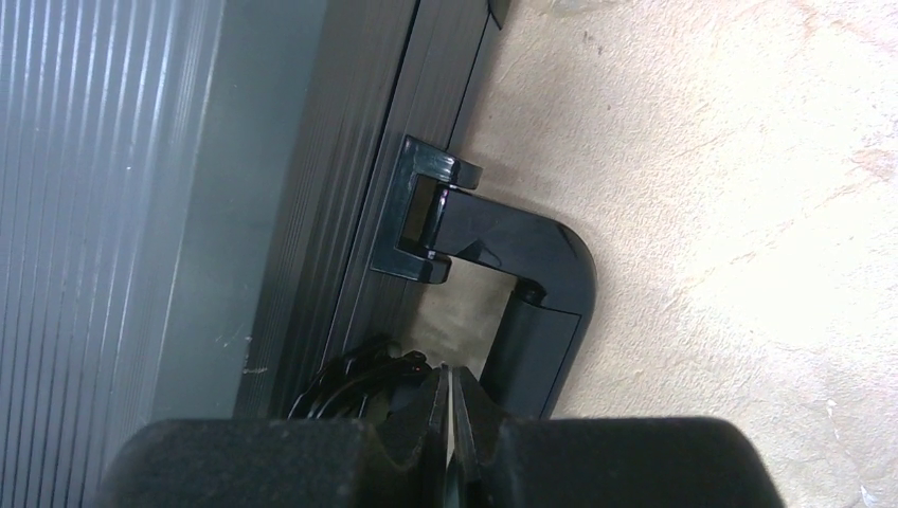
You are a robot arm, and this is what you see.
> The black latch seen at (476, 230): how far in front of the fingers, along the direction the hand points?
0.5 in
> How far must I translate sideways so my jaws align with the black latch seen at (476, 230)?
right: 0.3 in
